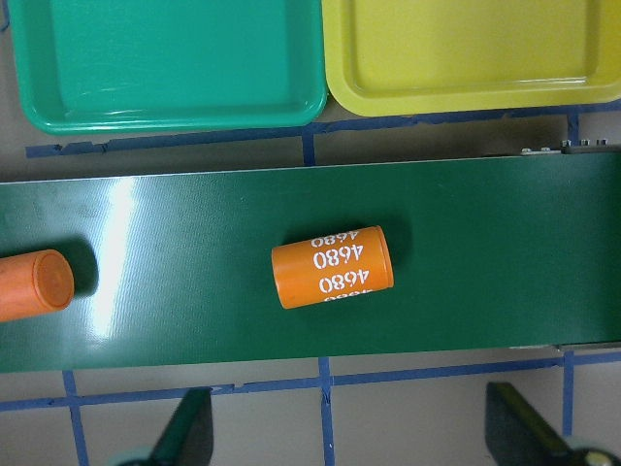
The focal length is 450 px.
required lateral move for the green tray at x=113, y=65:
left
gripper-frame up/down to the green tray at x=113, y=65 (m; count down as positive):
-0.181
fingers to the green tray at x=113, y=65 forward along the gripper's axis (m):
0.242
